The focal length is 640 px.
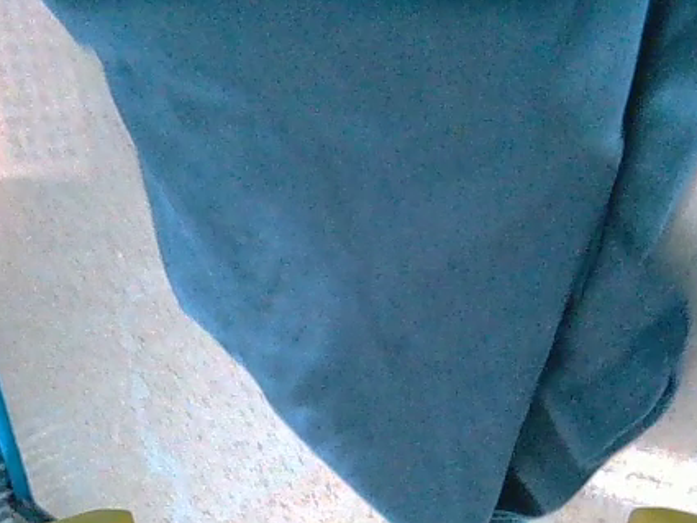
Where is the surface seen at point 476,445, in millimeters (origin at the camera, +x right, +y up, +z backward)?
(43, -62, -211)

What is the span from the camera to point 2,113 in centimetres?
50.4

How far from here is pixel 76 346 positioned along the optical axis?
52.1cm

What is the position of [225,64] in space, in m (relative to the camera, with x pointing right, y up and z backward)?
(-0.040, 0.064, -0.216)

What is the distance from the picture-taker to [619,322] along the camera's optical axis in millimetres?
180

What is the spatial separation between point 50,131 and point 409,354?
345 mm

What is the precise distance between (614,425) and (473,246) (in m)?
0.068

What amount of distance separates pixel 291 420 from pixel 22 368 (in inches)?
18.29

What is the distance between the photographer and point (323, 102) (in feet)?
0.690

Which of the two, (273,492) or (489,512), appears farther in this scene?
(273,492)

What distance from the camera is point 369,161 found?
0.210 metres

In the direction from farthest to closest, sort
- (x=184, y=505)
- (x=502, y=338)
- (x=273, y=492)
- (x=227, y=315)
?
(x=184, y=505) → (x=273, y=492) → (x=227, y=315) → (x=502, y=338)

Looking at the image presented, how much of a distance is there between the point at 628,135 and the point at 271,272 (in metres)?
0.138

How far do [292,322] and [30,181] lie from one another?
339 millimetres

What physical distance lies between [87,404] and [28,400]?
146mm

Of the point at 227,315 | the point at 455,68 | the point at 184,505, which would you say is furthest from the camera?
the point at 184,505

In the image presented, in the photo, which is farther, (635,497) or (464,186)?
(635,497)

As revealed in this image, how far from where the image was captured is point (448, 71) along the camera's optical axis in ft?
0.582

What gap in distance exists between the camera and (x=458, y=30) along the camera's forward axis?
0.170 m

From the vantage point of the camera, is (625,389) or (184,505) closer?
(625,389)

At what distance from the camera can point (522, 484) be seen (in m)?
0.226

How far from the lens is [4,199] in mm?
544

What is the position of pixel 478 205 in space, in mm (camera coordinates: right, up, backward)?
(39, 16, -192)
